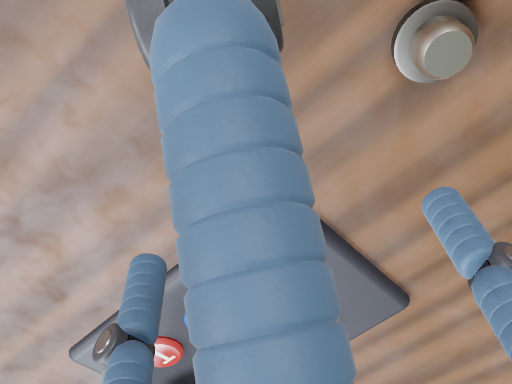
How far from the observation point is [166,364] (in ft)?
1.375

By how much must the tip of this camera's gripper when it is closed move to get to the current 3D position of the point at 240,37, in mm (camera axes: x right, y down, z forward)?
(-8, -6, -125)

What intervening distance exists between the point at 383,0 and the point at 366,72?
4.2 centimetres

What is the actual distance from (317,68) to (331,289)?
25.0 centimetres

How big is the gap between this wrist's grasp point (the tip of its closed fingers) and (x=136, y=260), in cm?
7.0

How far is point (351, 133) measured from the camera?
1.011 feet

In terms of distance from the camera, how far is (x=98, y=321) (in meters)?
0.401

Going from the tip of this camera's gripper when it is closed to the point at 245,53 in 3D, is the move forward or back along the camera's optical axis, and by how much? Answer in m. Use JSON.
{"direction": "back", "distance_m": 0.125}

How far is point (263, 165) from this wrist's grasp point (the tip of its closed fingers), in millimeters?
130

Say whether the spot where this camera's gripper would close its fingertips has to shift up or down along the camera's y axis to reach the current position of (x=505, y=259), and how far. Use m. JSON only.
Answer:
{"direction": "down", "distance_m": 0.033}

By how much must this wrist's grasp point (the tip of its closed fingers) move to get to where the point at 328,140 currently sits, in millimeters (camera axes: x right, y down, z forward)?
(42, -23, 134)

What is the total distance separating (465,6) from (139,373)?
0.806 feet

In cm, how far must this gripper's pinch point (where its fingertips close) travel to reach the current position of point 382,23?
14.1

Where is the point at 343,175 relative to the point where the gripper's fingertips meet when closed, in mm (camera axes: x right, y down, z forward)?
(55, -1, 152)

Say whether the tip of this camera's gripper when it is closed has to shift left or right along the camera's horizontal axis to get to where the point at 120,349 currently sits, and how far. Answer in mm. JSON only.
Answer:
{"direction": "left", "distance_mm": 52}

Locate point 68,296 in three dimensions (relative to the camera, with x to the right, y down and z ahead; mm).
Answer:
(-152, 85, 380)

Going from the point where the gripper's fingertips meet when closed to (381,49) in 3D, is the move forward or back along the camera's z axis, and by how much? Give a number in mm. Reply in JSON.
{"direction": "forward", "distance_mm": 100}

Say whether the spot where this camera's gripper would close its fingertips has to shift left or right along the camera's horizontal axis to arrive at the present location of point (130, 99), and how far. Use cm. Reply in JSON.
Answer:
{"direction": "left", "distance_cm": 8.2}

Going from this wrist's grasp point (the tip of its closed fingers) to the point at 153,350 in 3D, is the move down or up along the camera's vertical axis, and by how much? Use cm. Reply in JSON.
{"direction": "down", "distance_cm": 6.9}

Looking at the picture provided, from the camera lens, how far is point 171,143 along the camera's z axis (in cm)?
5.0
